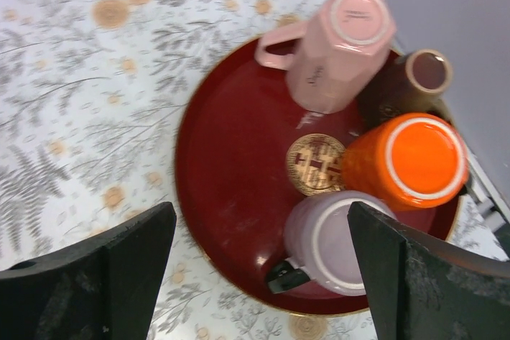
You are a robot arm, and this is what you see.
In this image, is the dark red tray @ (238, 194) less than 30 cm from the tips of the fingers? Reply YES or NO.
YES

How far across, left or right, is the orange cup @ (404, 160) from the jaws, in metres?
0.119 right

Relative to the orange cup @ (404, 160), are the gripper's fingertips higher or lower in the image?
lower

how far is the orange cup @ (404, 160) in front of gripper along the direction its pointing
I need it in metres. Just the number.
0.091

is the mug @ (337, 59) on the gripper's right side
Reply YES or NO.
YES

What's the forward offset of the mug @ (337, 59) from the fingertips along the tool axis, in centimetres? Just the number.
14.7

